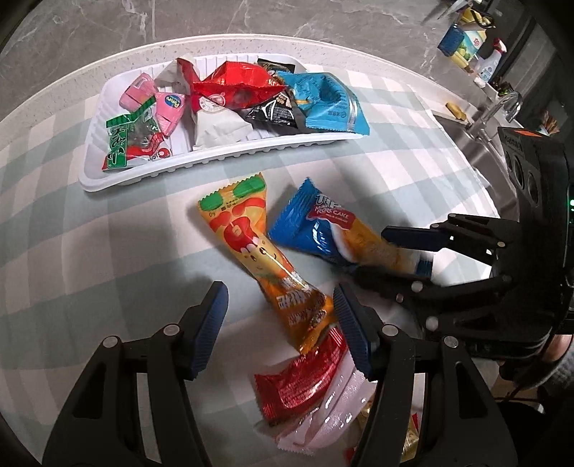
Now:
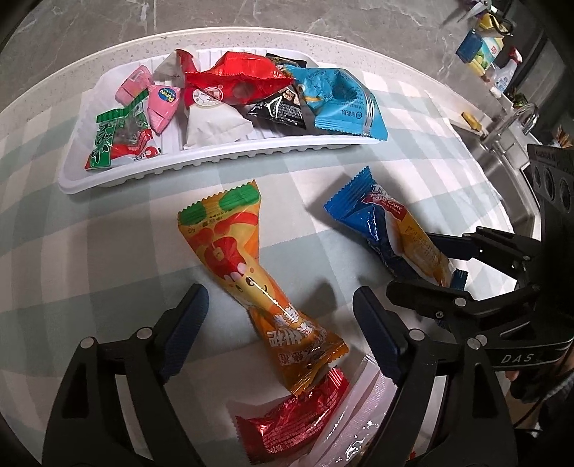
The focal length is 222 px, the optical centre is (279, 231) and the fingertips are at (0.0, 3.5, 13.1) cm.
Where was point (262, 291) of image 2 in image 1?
[272, 259]
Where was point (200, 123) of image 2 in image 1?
[207, 127]
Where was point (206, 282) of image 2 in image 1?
[223, 261]
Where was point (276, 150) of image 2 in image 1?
[273, 148]
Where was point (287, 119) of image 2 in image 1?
[280, 120]
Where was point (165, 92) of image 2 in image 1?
[171, 99]
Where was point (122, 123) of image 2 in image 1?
[132, 128]
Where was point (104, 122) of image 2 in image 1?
[115, 127]
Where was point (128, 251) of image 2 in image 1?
[150, 239]
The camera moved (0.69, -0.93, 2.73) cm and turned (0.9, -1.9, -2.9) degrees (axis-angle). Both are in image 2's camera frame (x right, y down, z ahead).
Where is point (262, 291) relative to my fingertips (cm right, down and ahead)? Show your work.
Match in image 1: (272, 259)
Lens distortion: small
Without the rotation = (272, 259) rotated by (-0.9, 1.9, 2.9) degrees = (278, 262)
Parallax in y = 262 - 291 = -29 px
Pixels from centre = 262 - 231 = 31 px
Depth = (focal length × move down - pixels from centre × move ahead) / parallax = (222 × (-0.93) - 31 × 2.73) / (-29) = (-206.46 - 84.63) / (-29) = -291.09 / (-29) = 10.0 cm
Right of the camera = (x - centre x) × depth / focal length = (262 - 279) × 10.0 / 222 = -0.8 cm
Down from the camera = (y - centre y) × depth / focal length = (291 - 231) × 10.0 / 222 = 2.7 cm
From the fingertips = (right, down, depth) - fingertips = (-0.8, 2.7, 10.0) - (0.0, 3.5, 13.1) = (-0.8, -0.8, -3.1) cm
Between the fingers? maybe
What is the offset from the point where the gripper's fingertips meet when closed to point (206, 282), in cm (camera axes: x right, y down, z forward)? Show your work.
Match in image 1: (223, 261)
Lens distortion: small
Without the rotation = (223, 261) rotated by (-0.9, 1.9, 2.9) degrees = (229, 262)
Parallax in x = 229 - 206 = 23 px
Pixels from centre = 229 - 279 = -50 px
Depth = (focal length × move right - pixels from centre × move ahead) / parallax = (222 × 0.69 - (-50) × 2.73) / 23 = (153.18 - (-136.5)) / 23 = 289.68 / 23 = 12.6 cm
Right of the camera ≈ -4.4 cm
Down from the camera ≈ 3.1 cm
From the fingertips = (right, down, depth) - fingertips = (-4.4, 3.1, 12.6) - (0.0, 3.5, 13.1) = (-4.4, -0.4, -0.5) cm
Between the fingers? maybe
